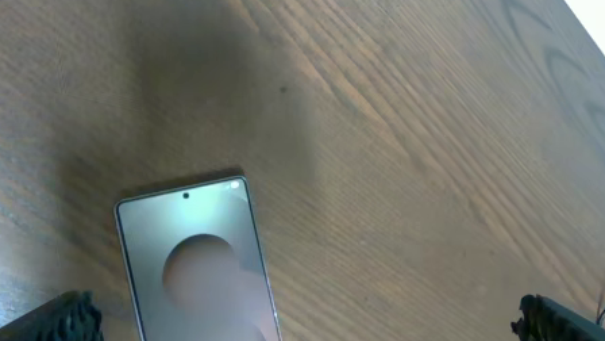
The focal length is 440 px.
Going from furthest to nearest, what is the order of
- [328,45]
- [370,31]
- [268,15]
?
[370,31] → [328,45] → [268,15]

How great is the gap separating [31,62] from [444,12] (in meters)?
0.347

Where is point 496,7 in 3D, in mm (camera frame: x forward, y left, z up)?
(463, -209, 176)

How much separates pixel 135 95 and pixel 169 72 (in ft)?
0.084

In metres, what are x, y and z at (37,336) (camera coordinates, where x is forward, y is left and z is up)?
(0.076, 0.045, -0.028)

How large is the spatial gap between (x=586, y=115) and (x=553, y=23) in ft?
0.405

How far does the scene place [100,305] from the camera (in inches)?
9.13

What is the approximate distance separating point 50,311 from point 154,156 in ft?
0.593

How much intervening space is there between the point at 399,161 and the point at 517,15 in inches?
10.53

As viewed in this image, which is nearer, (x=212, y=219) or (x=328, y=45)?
(x=212, y=219)

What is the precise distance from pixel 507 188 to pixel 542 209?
63mm

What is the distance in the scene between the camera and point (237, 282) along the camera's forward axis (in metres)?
0.265

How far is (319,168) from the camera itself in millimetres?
315

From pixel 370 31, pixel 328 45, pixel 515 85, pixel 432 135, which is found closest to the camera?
pixel 328 45

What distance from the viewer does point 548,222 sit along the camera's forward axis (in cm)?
46.3

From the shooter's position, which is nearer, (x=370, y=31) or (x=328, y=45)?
(x=328, y=45)

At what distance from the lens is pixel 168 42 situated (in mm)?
269

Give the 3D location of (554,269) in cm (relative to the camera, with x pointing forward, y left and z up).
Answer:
(45.6, -26.8, -10.5)

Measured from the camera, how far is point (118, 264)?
23.8cm

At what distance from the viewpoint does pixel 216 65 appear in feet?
0.930

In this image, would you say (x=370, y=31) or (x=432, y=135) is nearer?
(x=370, y=31)

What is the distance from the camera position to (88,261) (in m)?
0.231

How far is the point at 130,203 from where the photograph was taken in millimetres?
240
